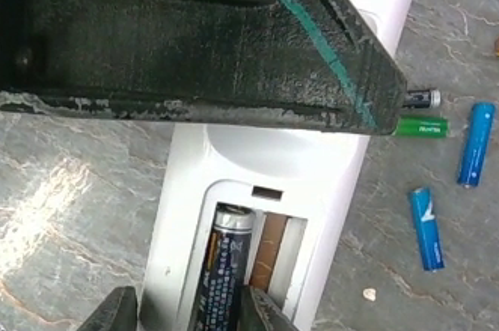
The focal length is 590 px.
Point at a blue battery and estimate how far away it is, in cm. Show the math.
Position in the image: (483, 116)
Opposite edges: (467, 187), (486, 103)
Apparent size = sqrt((486 - 467)**2 + (187 - 103)**2) = 86 px
Physical size ~ 4.4 cm
Depth = focal length * physical size / apparent size = 590 * 4.4 / 86 = 30.2 cm
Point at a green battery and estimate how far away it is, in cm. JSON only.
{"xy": [425, 127], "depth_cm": 29.9}
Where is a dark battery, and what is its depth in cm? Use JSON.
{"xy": [231, 236], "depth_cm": 13.5}
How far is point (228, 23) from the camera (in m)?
0.110
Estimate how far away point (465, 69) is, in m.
0.307
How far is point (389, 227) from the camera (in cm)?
31.1
